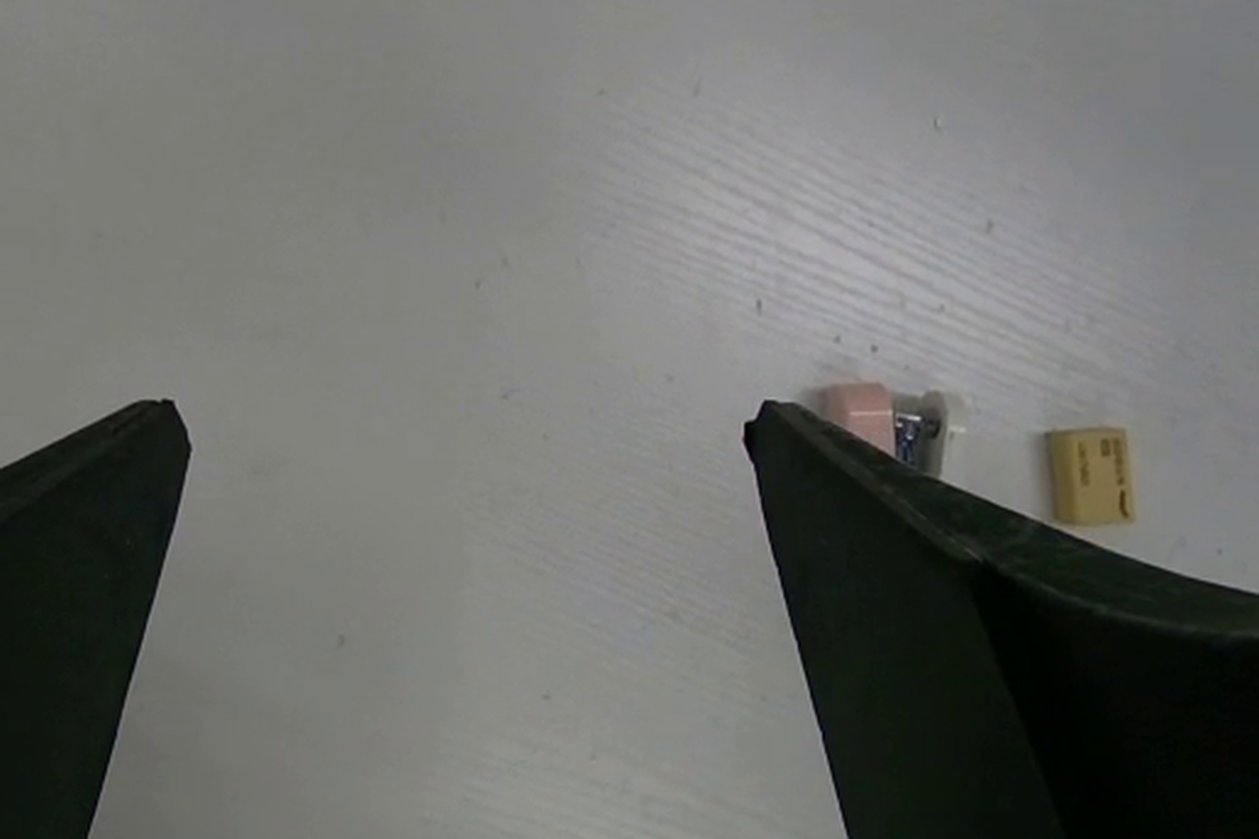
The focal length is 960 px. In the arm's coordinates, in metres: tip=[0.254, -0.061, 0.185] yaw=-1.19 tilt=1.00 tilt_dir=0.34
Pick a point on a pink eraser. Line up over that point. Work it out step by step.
Pink eraser: at (857, 408)
Spot straight below the gripper: (458, 423)
Error right in the picture ≈ 0.129 m
Error up in the picture ≈ 0.003 m
Picture right, in the arm's axes = (cos(yaw), sin(yaw)) = (cos(-1.19), sin(-1.19)) = (0.372, -0.928)
Picture up, in the arm's axes = (-sin(yaw), cos(yaw)) = (0.928, 0.372)
Move = error right · picture right + error up · picture up = 0.129 · (0.372, -0.928) + 0.003 · (0.928, 0.372) = (0.051, -0.119) m
Goal = tip + move = (0.254, -0.061) + (0.051, -0.119) = (0.305, -0.180) m
Length of the move = √(0.051² + (-0.119)²) = 0.129 m
Already lined up (within 0.02 m)? 0.129 ≥ 0.02, so no
